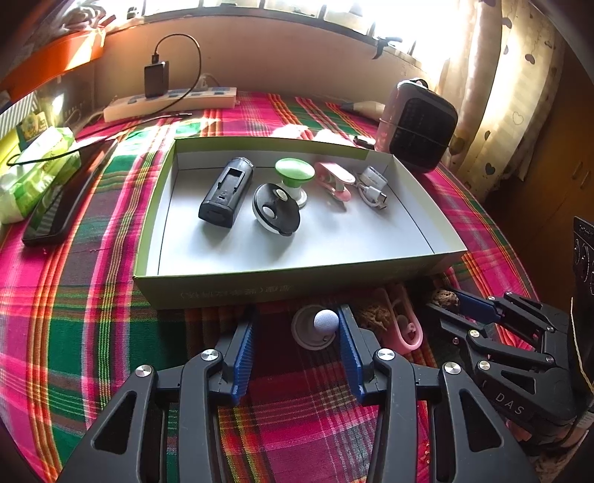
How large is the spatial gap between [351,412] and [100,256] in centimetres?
19.7

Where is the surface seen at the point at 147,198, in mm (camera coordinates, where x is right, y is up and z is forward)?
(-130, 47, 165)

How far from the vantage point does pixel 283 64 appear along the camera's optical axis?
1.300 ft

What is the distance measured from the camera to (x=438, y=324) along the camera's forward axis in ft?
0.42

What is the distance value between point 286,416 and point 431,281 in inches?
6.32

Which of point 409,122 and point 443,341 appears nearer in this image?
point 443,341

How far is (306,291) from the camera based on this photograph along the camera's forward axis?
13.5 cm

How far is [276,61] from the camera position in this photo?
389mm

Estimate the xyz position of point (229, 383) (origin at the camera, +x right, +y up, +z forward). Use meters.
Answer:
(-0.023, -0.046, 0.068)

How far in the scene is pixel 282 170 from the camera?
0.554 ft

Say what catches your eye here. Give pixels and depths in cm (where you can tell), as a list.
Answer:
- white cable (373, 187)
- green-topped knob (293, 174): 16.9 cm
- green tissue pack (33, 174)
- charger (156, 79): 24.9 cm
- black round lid (275, 213): 15.5 cm
- pink clip (334, 180): 20.5 cm

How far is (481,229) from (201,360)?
0.39m

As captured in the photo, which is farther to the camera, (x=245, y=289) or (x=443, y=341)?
(x=443, y=341)

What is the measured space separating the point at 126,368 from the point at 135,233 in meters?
0.10

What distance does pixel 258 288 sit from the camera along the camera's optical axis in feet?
0.38

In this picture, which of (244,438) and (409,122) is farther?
(409,122)

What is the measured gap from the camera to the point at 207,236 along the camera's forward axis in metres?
0.15

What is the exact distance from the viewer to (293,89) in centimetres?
45.1
